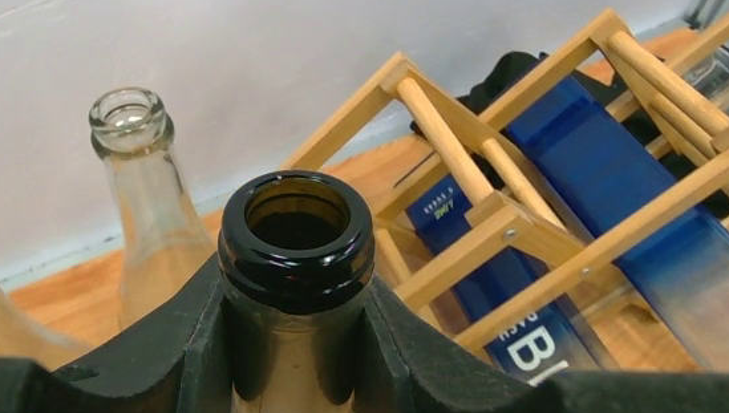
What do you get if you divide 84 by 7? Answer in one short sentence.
Dividing 84 by 7 gives 12.
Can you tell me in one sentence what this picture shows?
It shows several bottles on a wooden surface near a pale wall, some of them in a wooden rack.
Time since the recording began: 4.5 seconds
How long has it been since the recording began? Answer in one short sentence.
It has been 4.5 seconds since the recording began.
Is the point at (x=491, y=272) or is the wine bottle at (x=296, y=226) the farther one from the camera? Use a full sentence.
Of the two, the point at (x=491, y=272) and the wine bottle at (x=296, y=226), the farther is the point at (x=491, y=272).
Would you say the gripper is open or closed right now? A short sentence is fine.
It looks closed around the neck of something.
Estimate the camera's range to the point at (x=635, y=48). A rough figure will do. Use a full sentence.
The camera is separated from the point at (x=635, y=48) by 374 mm.
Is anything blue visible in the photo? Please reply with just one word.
Yes
